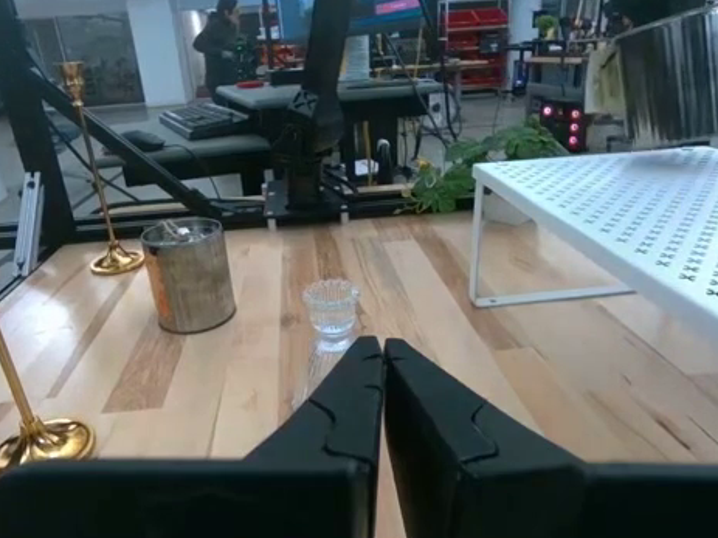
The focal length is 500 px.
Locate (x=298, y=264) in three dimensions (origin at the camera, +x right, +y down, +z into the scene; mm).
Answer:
(-76, -6, 626)

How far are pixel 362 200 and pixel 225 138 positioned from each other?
0.487 metres

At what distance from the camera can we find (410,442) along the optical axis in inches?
3.14

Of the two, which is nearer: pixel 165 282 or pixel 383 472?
pixel 383 472

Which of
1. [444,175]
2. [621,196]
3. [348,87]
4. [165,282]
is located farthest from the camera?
[348,87]

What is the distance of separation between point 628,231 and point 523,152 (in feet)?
1.256

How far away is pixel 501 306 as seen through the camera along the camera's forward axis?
0.504 metres

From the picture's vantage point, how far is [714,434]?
1.085 ft

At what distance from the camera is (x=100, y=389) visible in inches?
15.68

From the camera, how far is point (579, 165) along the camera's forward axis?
0.423m

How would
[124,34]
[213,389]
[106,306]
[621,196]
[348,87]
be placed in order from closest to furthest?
[621,196] → [213,389] → [106,306] → [348,87] → [124,34]

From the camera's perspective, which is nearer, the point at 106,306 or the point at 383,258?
the point at 106,306

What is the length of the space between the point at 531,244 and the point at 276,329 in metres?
0.357

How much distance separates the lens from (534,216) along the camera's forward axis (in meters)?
0.347

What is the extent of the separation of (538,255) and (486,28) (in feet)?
12.555

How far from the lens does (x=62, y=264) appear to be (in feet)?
2.170

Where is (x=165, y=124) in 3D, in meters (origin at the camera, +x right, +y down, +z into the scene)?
(-0.509, -0.378, 1.291)

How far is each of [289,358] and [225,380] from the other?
0.188 ft

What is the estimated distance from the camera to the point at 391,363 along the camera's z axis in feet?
0.297

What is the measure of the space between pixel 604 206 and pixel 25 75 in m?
0.696

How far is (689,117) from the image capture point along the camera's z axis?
1.227 ft

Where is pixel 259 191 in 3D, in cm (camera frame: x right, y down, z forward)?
(-22.6, -17.5, 113.0)
